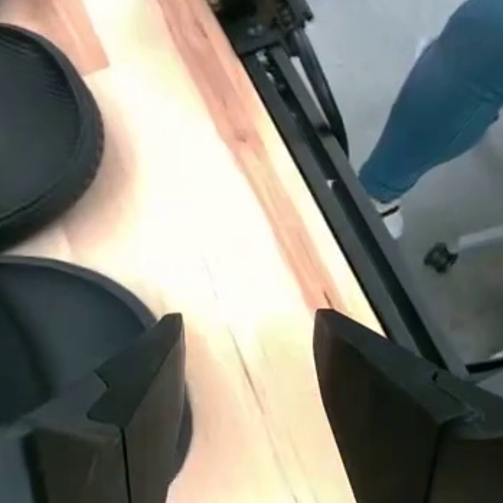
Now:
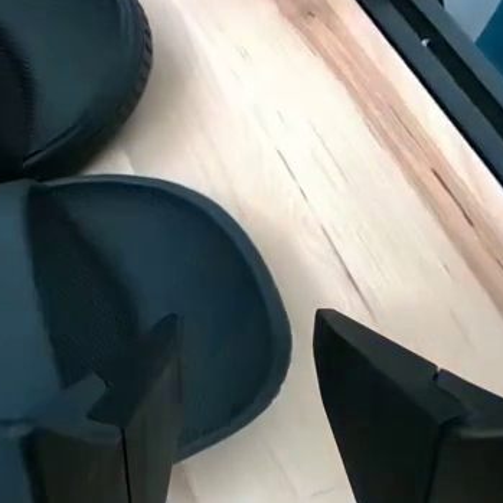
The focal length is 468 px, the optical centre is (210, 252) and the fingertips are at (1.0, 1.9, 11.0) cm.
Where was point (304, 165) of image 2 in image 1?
[221, 271]
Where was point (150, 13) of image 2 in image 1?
[107, 121]
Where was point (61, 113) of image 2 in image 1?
[9, 195]
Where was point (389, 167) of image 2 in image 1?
[290, 285]
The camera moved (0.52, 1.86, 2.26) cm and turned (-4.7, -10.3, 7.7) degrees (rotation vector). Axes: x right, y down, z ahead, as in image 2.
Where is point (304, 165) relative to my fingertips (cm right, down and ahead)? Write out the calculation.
In image 1: (221, 271)
Lens distortion: small
With the camera's turn undone = (221, 271) rotated by (4.7, 10.3, -7.7) degrees = (306, 225)
Shift in y = 225 − 165 = 60 px
Pixels from centre = 225 − 252 = -27 px
Depth = (focal length × move down − pixels from centre × move ahead) ÷ shift = (468 × 1.86 − (-27) × 2.26) ÷ 60 = (870.48 − (-61.02)) ÷ 60 = 931.5 ÷ 60 = 15.5 cm
Right of the camera = (x − centre x) × depth ÷ focal length = (304 − 210) × 15.5 ÷ 468 = 3.1 cm
Down from the camera = (y − centre y) × depth ÷ focal length = (165 − 252) × 15.5 ÷ 468 = -2.9 cm
From the fingertips = (right, down, depth) − fingertips = (3.1, -2.9, 15.5) − (1.0, 1.9, 11.0) = (2.1, -4.8, 4.5) cm
Is that point where the fingertips would close? no
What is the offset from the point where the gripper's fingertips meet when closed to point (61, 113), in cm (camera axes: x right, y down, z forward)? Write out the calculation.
In image 1: (9, 195)
Lens distortion: small
With the camera's turn undone = (9, 195) rotated by (4.7, 10.3, -7.7) degrees = (93, 181)
Shift in y = 181 − 113 = 68 px
Pixels from centre = 181 − 252 = -71 px
Depth = (focal length × move down − pixels from centre × move ahead) ÷ shift = (468 × 1.86 − (-71) × 2.26) ÷ 68 = (870.48 − (-160.46)) ÷ 68 = 1030.94 ÷ 68 = 15.2 cm
Right of the camera = (x − centre x) × depth ÷ focal length = (61 − 210) × 15.2 ÷ 468 = -4.8 cm
Down from the camera = (y − centre y) × depth ÷ focal length = (113 − 252) × 15.2 ÷ 468 = -4.5 cm
From the fingertips = (right, down, depth) − fingertips = (-4.8, -4.5, 15.2) − (1.0, 1.9, 11.0) = (-5.8, -6.4, 4.2) cm
Is that point where the fingertips would close? no
